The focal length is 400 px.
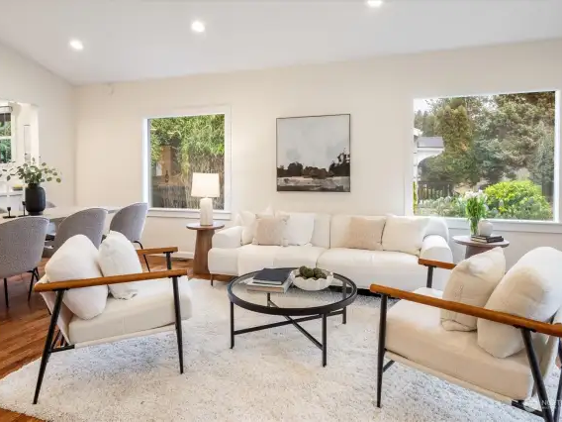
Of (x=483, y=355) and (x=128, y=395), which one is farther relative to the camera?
(x=128, y=395)

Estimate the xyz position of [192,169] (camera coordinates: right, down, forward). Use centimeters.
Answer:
(-130, -60, 579)

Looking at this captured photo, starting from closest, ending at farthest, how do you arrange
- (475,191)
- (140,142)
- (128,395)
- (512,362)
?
(512,362)
(128,395)
(475,191)
(140,142)

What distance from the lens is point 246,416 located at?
199 cm

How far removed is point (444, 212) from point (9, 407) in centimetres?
433

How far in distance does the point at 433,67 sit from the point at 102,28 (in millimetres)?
3857

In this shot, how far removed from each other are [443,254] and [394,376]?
1.56 meters

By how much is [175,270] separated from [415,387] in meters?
1.54

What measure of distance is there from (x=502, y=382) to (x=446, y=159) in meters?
3.36

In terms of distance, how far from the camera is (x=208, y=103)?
18.0ft

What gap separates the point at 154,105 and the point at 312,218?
297cm

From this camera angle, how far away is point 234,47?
472cm

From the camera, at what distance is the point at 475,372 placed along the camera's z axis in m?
1.76

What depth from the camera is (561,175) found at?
13.5ft

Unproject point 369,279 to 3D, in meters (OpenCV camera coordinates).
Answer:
(0.83, 0.65, 3.72)

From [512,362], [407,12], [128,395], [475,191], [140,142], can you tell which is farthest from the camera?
[140,142]

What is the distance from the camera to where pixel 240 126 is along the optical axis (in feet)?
17.4

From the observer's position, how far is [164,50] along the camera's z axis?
4.94 meters

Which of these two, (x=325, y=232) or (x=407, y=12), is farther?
(x=325, y=232)

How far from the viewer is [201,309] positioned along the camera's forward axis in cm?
354

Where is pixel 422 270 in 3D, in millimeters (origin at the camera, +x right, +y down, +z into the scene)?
(1280, 540, 3572)

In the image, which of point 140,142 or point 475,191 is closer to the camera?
point 475,191
